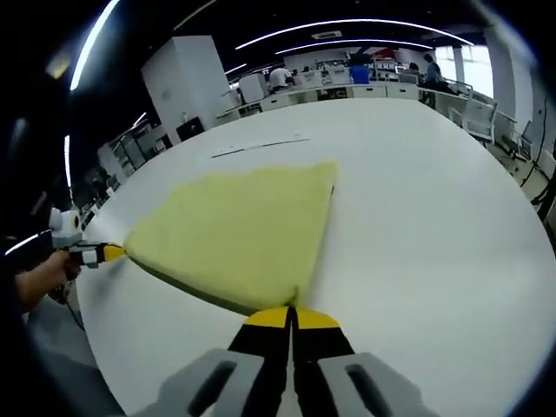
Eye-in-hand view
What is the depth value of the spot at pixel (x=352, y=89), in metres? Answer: 1.561 m
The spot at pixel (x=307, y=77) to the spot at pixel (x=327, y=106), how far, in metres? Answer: 1.572 m
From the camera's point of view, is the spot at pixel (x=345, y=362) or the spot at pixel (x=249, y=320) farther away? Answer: the spot at pixel (x=249, y=320)
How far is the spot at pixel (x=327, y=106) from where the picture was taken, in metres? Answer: 0.646 m
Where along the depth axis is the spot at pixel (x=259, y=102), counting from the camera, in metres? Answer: 1.937 m
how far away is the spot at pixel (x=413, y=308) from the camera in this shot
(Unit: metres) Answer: 0.098 m
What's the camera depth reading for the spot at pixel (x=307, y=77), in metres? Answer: 1.650 m
